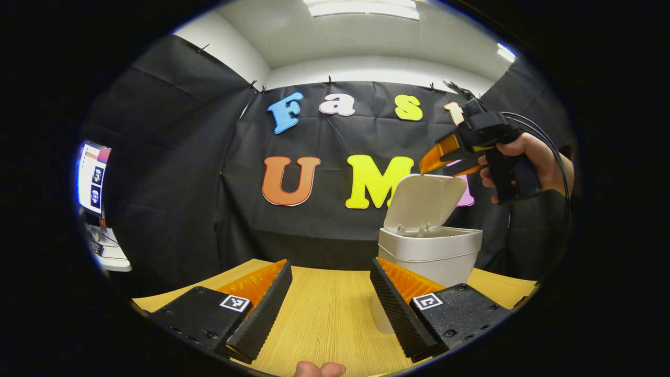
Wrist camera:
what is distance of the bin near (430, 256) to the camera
About 203 mm
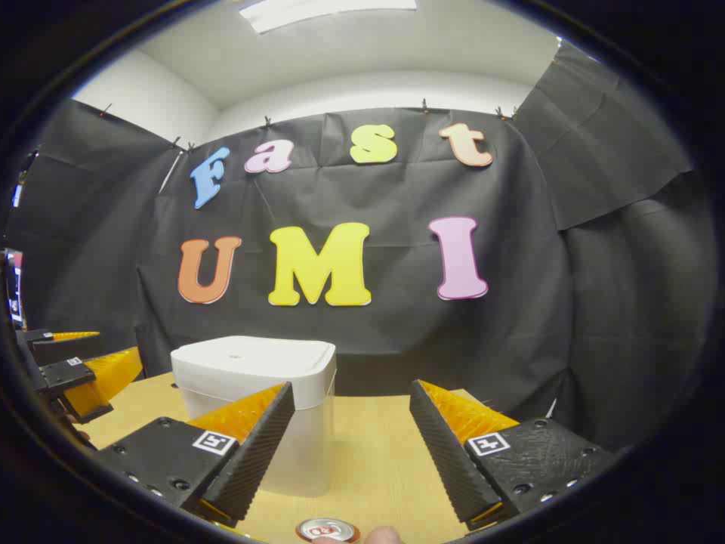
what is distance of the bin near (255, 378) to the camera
About 203 mm
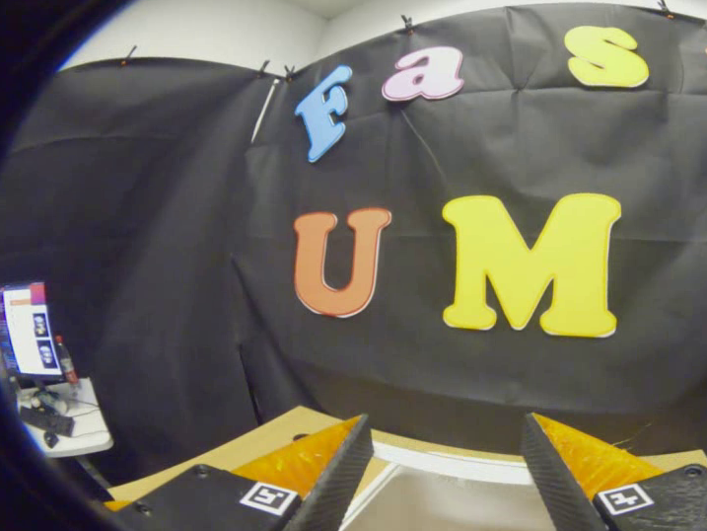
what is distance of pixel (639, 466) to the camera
About 50 mm
